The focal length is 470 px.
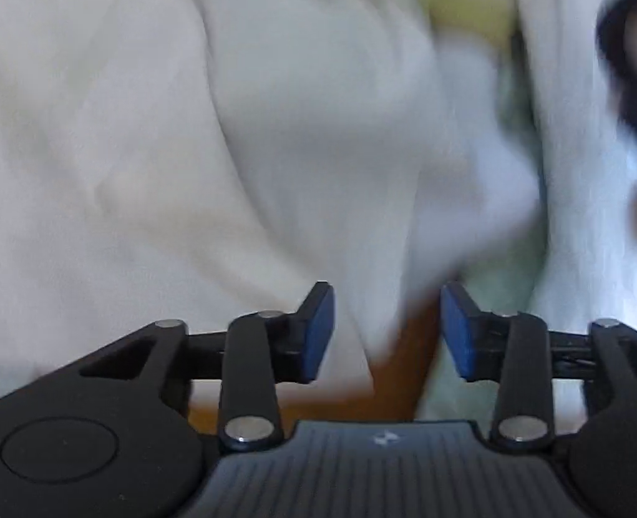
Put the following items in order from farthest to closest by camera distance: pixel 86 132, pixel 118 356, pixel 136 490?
pixel 86 132, pixel 118 356, pixel 136 490

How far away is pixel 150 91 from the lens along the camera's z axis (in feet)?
0.830

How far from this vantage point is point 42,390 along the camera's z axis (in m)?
0.073

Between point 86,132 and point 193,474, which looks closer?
point 193,474

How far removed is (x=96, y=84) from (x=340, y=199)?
0.166 metres

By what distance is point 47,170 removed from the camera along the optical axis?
0.237 m

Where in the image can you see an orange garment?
(403, 362)

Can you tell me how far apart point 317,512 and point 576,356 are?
0.229 ft

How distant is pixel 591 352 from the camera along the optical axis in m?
0.089

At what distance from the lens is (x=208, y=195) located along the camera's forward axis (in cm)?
25.6

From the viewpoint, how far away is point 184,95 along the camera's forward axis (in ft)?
0.842

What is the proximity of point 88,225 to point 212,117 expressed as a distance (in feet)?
0.314

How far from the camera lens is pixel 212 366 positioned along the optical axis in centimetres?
10.7

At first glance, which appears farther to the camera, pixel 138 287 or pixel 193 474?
pixel 138 287

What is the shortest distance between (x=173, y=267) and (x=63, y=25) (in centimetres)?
17.1

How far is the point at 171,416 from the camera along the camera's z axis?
7.0 centimetres

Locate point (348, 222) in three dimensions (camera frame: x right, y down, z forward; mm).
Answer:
(17, -21, 266)

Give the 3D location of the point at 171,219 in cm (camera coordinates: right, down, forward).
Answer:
(-8.3, -2.0, 25.2)
